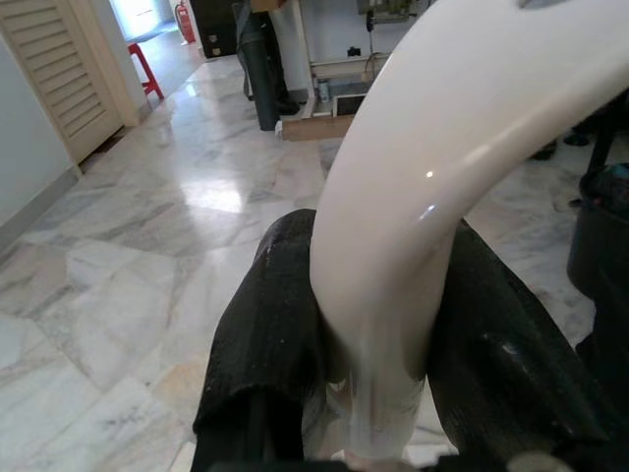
- I want to know how far point (173, 373) is from the camera. Report lengths in centimetres.
- 102 cm
- I want to know how far point (139, 350) is from the camera. Report lengths in centimetres.
- 110 cm
- I want to know how far point (188, 367) is from the camera. Report lengths in centimetres.
- 103 cm
